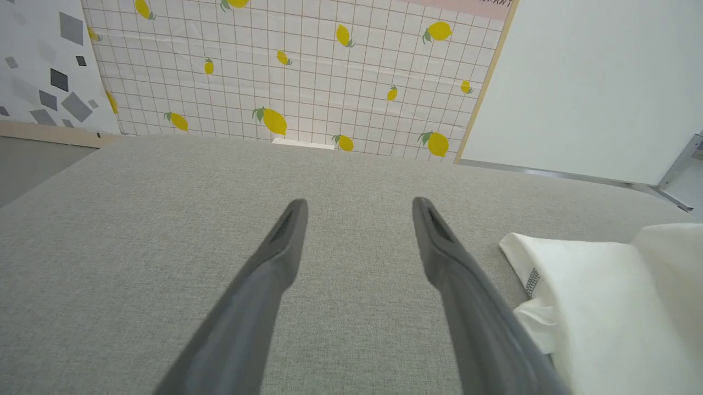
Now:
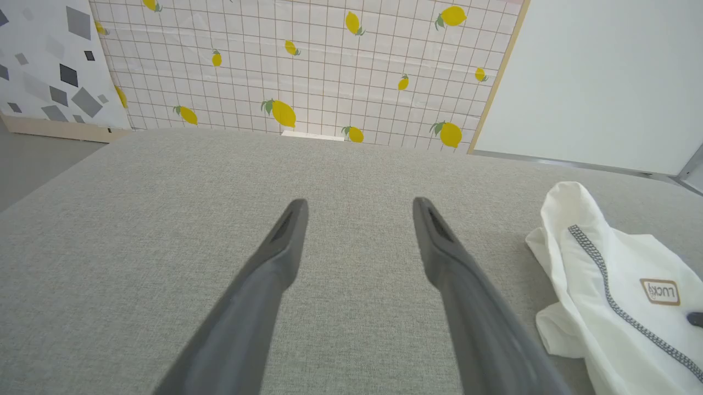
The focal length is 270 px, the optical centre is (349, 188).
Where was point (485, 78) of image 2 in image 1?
[471, 90]
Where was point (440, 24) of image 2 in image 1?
[427, 38]
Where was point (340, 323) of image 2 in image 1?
[320, 321]
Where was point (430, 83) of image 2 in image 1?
[418, 94]
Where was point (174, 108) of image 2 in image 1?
[165, 115]
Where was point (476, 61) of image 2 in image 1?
[462, 74]
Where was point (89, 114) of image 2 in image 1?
[78, 119]
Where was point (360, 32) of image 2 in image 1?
[350, 44]
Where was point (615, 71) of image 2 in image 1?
[595, 84]
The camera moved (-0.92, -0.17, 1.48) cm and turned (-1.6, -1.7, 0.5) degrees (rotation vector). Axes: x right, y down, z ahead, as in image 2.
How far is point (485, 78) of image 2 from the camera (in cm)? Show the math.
Same point in image 1: (471, 90)
Lens distortion: small
With the camera's turn undone = (471, 90) rotated by (1.6, 1.7, -0.5) degrees = (481, 79)
Shift in x = 481 - 485 = -4 px, too small to triangulate
Depth by eye ≈ 84.6 cm
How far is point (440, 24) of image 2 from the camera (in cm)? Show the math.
Same point in image 1: (427, 38)
Lens distortion: small
With the camera's turn undone = (427, 38) rotated by (1.6, 1.7, -0.5) degrees = (436, 26)
Shift in x = 436 - 440 = -4 px, too small to triangulate
Depth by eye ≈ 76.7 cm
